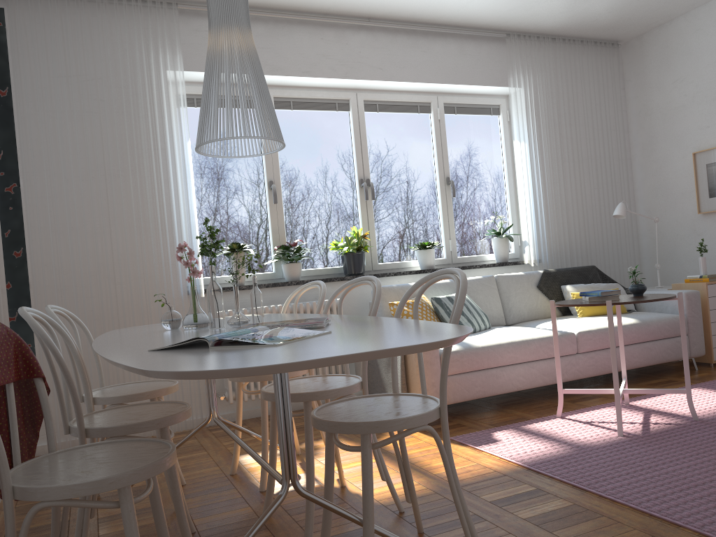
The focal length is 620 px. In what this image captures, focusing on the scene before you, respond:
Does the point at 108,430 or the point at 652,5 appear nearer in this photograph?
the point at 108,430

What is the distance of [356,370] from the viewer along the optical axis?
449 cm

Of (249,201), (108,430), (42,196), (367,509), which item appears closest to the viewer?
(367,509)

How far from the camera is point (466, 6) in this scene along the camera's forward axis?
4.74m

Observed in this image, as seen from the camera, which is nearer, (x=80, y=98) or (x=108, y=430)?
(x=108, y=430)

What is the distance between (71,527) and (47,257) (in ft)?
6.16

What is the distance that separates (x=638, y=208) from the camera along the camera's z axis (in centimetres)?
589

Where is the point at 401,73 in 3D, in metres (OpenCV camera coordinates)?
(0.34, -1.64, 4.95)

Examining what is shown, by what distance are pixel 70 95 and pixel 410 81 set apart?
8.25 ft

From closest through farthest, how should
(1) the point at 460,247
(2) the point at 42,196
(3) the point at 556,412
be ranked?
(3) the point at 556,412
(2) the point at 42,196
(1) the point at 460,247

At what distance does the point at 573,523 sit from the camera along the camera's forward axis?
7.05 feet

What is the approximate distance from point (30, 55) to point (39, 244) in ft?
3.84

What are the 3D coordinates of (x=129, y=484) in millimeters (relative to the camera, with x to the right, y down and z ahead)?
(-526, 472, 1429)

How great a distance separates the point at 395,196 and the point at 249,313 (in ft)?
5.60

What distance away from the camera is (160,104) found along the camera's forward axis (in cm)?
412

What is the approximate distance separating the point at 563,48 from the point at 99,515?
5.11 m

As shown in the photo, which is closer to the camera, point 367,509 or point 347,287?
point 367,509

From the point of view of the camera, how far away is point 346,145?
5.02 m

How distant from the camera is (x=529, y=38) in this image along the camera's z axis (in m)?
5.38

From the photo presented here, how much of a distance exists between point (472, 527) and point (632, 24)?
5097mm

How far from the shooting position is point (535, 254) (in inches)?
210

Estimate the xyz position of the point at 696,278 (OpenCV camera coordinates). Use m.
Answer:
(2.65, -0.01, 4.86)

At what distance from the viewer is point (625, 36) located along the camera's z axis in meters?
5.69
